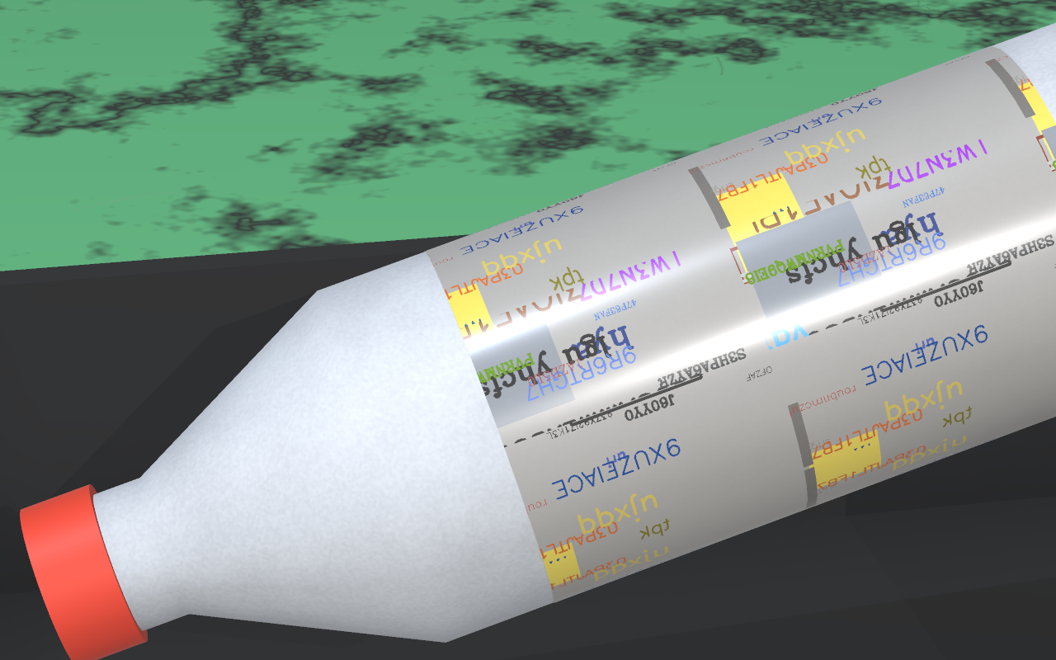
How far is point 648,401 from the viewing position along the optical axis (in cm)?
51.2

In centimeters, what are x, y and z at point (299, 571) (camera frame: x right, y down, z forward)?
(-3.9, 4.2, 52.1)

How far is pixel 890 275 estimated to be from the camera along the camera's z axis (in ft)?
1.690

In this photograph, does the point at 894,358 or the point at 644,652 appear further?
the point at 644,652

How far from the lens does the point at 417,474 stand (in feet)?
1.673

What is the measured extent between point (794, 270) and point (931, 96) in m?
0.044

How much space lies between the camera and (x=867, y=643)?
628 millimetres

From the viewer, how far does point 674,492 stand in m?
0.519

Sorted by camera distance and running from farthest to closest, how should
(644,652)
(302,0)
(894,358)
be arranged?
(302,0) → (644,652) → (894,358)

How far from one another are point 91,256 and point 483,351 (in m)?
0.362

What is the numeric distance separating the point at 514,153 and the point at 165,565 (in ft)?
1.372

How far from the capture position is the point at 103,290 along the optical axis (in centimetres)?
63.4

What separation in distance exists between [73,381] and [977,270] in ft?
0.706

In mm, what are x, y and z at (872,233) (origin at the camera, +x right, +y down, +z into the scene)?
(59, -17, 516)

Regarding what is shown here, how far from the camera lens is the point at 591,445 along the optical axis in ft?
1.682

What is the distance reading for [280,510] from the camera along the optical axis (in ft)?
1.699

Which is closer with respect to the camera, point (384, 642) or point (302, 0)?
point (384, 642)

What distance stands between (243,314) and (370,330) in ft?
0.417

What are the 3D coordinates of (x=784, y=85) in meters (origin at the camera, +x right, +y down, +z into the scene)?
(0.084, -0.080, 0.988)

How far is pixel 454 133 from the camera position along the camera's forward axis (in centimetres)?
95.0

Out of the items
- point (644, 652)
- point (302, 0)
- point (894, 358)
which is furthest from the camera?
point (302, 0)

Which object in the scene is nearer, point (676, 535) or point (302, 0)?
point (676, 535)

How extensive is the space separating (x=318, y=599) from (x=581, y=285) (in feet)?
0.235
